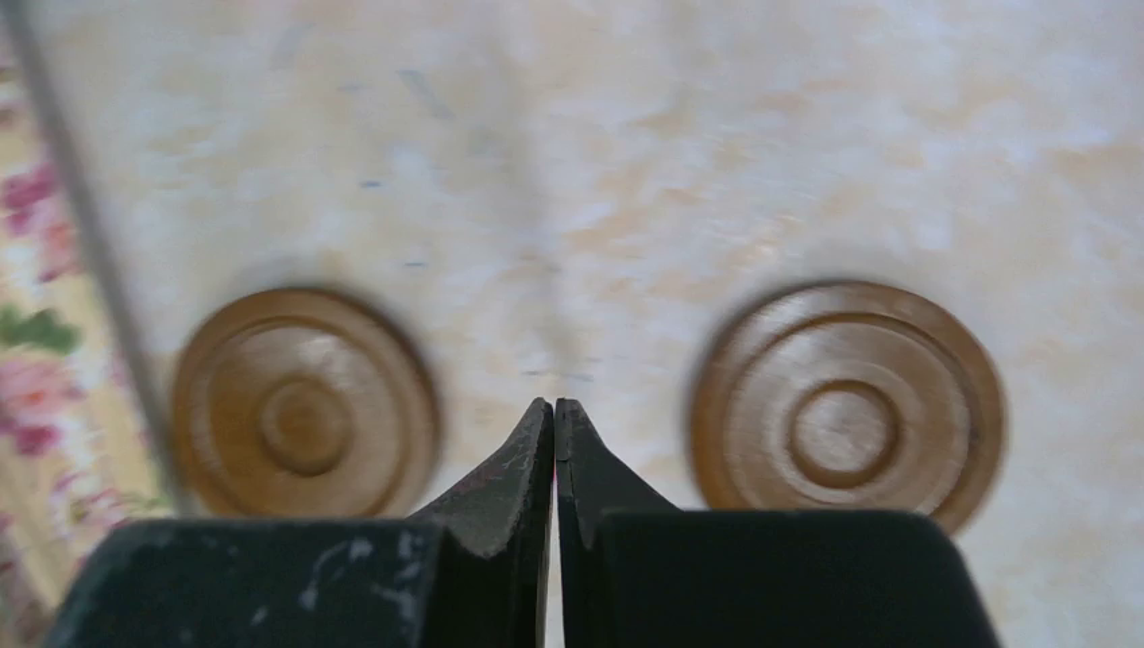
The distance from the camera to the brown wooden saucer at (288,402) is 230 millimeters.
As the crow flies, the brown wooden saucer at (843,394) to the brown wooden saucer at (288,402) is 211 millimeters.
